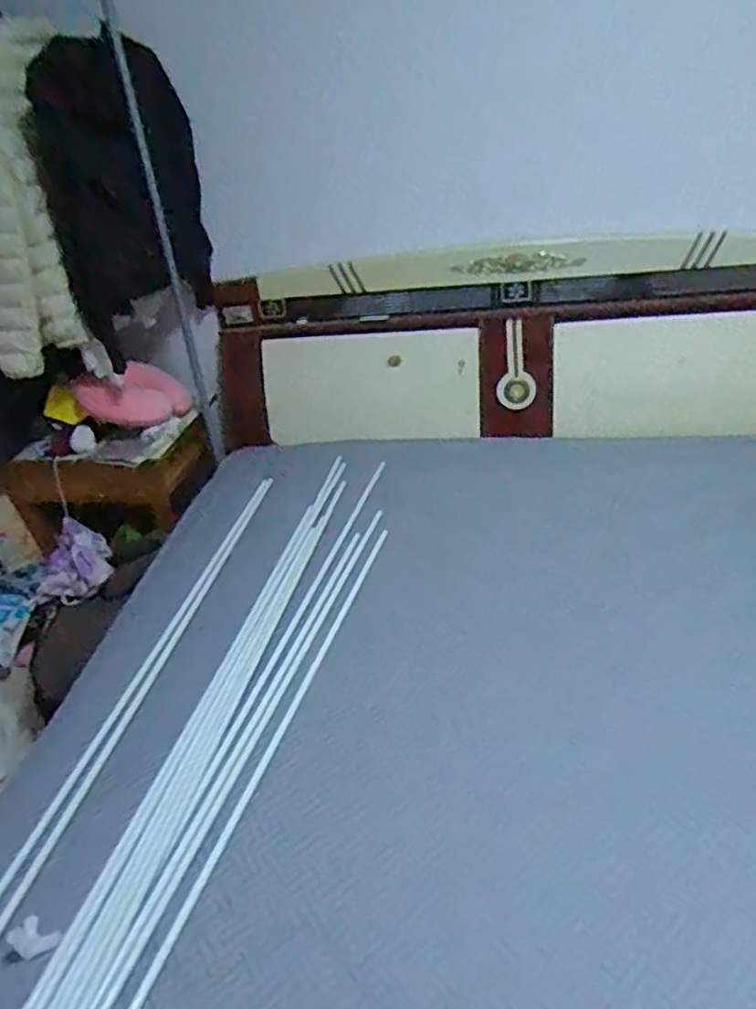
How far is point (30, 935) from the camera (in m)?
0.925
